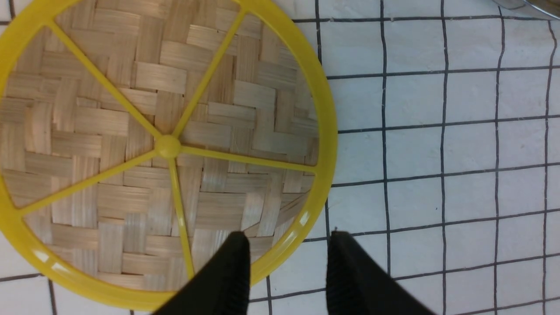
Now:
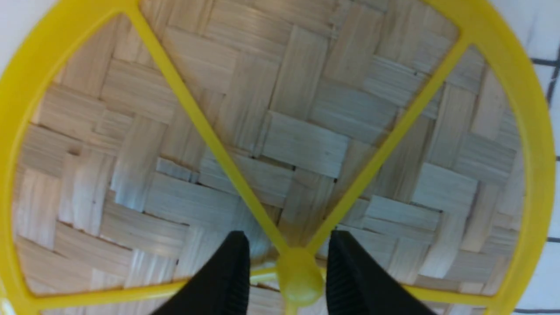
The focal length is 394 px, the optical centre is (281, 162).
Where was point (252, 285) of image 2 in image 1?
[147, 166]
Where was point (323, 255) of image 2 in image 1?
[186, 140]
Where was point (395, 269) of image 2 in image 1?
[235, 146]
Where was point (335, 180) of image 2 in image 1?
[183, 95]
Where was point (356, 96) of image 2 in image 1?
[185, 47]
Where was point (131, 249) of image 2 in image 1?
[71, 157]
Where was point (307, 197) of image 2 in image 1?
[168, 106]
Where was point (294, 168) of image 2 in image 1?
[156, 91]
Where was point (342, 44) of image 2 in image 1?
[171, 21]
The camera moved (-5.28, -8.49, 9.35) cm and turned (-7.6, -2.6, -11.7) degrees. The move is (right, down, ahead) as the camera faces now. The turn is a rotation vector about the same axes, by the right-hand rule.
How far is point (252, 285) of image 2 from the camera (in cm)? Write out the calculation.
In image 1: (147, 166)
Lens distortion: small
Without the rotation = (147, 166) rotated by (7.6, 2.6, 11.7) degrees = (172, 89)
Shift in y = 89 − 285 = -196 px
Pixels from centre = 89 − 162 = -73 px
Depth = (focal length × move down − pixels from centre × move ahead) / shift = (394 × (-8.49) − (-73) × 9.35) / (-196) = (-3345.06 − (-682.55)) / (-196) = -2662.51 / (-196) = 13.6 cm
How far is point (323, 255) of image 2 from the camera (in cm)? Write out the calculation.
In image 1: (186, 140)
Lens distortion: small
Without the rotation = (186, 140) rotated by (7.6, 2.6, 11.7) degrees = (215, 70)
Shift in y = 70 − 255 = -185 px
Pixels from centre = 70 − 162 = -92 px
Depth = (focal length × move down − pixels from centre × move ahead) / shift = (394 × (-8.49) − (-92) × 9.35) / (-185) = (-3345.06 − (-860.2)) / (-185) = -2484.86 / (-185) = 13.4 cm
